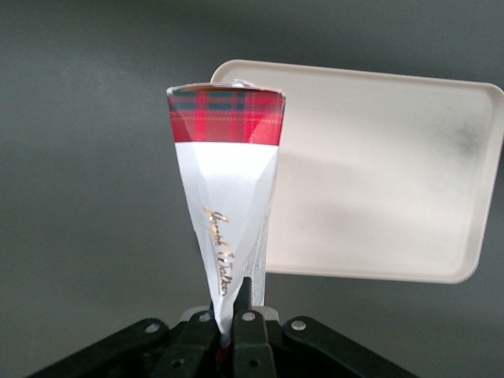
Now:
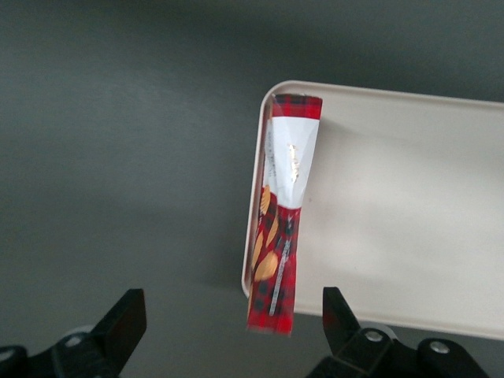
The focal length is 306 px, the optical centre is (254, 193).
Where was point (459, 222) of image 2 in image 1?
[389, 181]
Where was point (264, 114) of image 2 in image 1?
hidden
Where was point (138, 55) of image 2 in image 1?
[93, 38]
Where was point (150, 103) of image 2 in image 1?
[107, 83]
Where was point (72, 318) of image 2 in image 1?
[40, 294]
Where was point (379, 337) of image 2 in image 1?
on the gripper
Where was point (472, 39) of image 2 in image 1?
[388, 23]
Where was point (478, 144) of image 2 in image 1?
[400, 113]
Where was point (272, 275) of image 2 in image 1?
hidden
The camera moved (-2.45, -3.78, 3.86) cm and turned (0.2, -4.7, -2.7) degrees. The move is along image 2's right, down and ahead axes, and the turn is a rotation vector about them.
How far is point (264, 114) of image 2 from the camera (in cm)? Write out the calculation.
In image 1: hidden, so can't triangulate
Estimated depth ≈ 34.1 cm
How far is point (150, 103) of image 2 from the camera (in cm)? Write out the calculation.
In image 1: (107, 83)
Lens distortion: small
Without the rotation = (107, 83) rotated by (-0.2, 4.7, 2.7) degrees = (142, 82)
Disparity in y = 82 - 103 = -21 px
Pixels from centre = 82 - 193 = -111 px
Depth = (focal length * move down - pixels from centre * move ahead) / disparity = (306 * (-3.78) - (-111) * 3.86) / (-21) = (-1156.68 - (-428.46)) / (-21) = -728.22 / (-21) = 34.7 cm
